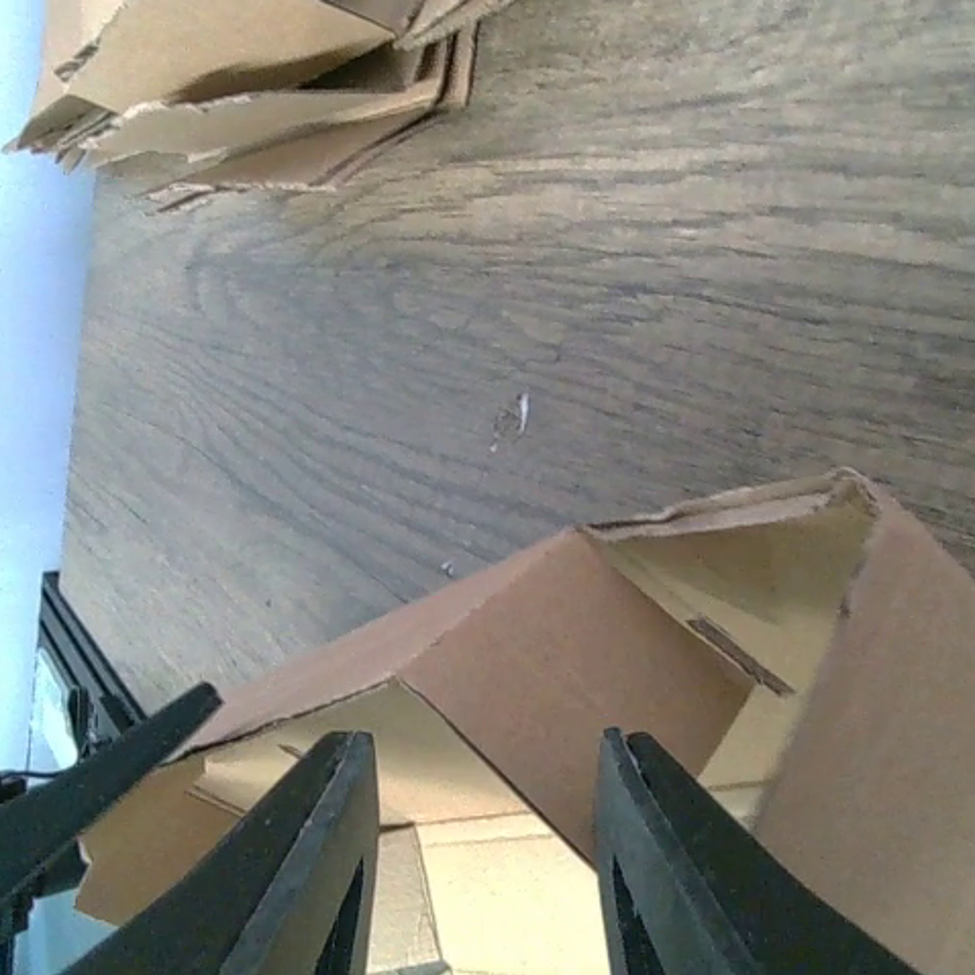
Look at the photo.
In this image, is the paper box at (847, 763) less than 6 cm from the tips of the fingers? (Y/N) Y
